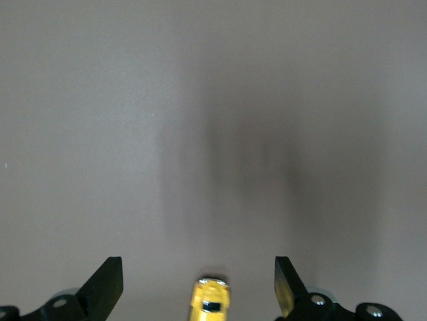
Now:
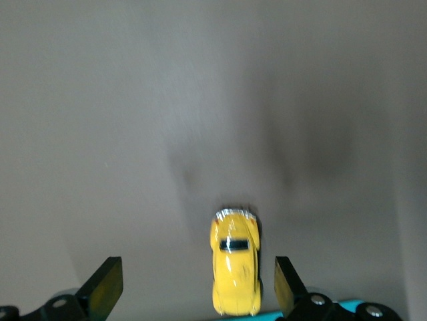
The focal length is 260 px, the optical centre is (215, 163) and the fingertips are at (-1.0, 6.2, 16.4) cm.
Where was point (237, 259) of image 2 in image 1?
[211, 315]
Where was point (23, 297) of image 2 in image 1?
out of view
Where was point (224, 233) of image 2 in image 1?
[204, 295]
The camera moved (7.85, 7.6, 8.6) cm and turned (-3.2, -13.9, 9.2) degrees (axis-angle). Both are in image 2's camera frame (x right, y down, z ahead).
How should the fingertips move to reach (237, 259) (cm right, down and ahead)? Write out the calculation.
Match in image 1: (211, 315)
Lens distortion: small
Corrected for the turn = (211, 315) rotated by (3.2, 13.9, -9.2) degrees = (298, 295)
Disparity in x = 298 − 237 = 61 px
Pixels from centre = 298 − 215 = 83 px
Depth = (focal length × move right − pixels from centre × move ahead) / disparity = (260 × 7.85 − 83 × 8.6) / 61 = (2041 − 713.8) / 61 = 1327.2 / 61 = 21.8 cm
Right of the camera = (x − centre x) × depth / focal length = (237 − 215) × 21.8 / 260 = 1.8 cm
Down from the camera = (y − centre y) × depth / focal length = (259 − 163) × 21.8 / 260 = 8.0 cm
From the fingertips = (right, down, depth) − fingertips = (1.8, 8.0, 21.8) − (-1.0, 6.2, 16.4) = (2.8, 1.8, 5.4) cm
If I closed now, would that point be between the fingertips? no
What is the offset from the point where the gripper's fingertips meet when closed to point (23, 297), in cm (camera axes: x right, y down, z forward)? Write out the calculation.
Match in image 1: out of view, so can't triangulate
Depth by eye ≈ 27.5 cm
Right of the camera ≈ -20.6 cm
Down from the camera ≈ 14.4 cm
From the fingertips = (right, down, depth) − fingertips = (-20.6, 14.4, 27.5) − (-1.0, 6.2, 16.4) = (-19.6, 8.2, 11.1) cm
If I closed now, would that point be between the fingertips? no
